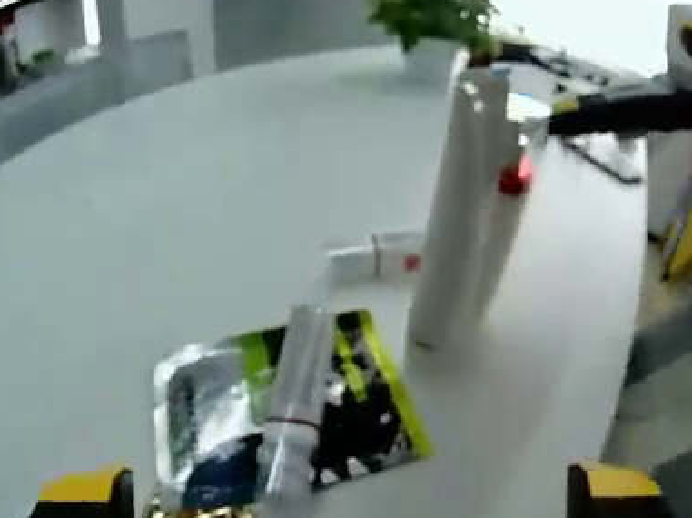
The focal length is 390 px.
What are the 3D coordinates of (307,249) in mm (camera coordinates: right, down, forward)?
(-34, -8, 343)

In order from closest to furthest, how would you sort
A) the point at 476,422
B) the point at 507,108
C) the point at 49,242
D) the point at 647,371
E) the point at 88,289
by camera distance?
the point at 507,108
the point at 476,422
the point at 647,371
the point at 88,289
the point at 49,242

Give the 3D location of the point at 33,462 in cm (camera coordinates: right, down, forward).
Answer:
(-21.1, 12.8, 16.7)

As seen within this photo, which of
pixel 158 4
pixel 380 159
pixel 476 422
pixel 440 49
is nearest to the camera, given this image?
pixel 476 422

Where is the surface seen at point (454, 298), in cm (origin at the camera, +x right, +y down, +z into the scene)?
(5.6, 2.0, 19.3)

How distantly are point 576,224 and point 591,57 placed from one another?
6.297 feet

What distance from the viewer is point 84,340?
0.25 meters

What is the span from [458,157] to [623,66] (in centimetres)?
220.6

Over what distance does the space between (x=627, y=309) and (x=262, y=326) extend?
32.9cm

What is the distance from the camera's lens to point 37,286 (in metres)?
0.30

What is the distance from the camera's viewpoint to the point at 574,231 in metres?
0.39

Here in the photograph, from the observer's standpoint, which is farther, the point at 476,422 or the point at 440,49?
the point at 440,49

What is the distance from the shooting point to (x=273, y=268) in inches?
12.70

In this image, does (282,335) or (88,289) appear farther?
(88,289)

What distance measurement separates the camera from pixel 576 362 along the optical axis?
24.8 centimetres

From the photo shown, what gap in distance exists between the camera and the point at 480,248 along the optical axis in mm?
181

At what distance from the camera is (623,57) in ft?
4.74

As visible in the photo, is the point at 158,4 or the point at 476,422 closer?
the point at 476,422

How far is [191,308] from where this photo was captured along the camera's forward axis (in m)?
0.28

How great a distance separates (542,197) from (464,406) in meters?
0.34

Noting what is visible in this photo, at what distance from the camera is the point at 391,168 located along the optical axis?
1.580 ft

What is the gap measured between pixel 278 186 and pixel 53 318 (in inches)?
11.10

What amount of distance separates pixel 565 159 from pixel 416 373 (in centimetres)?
53.4
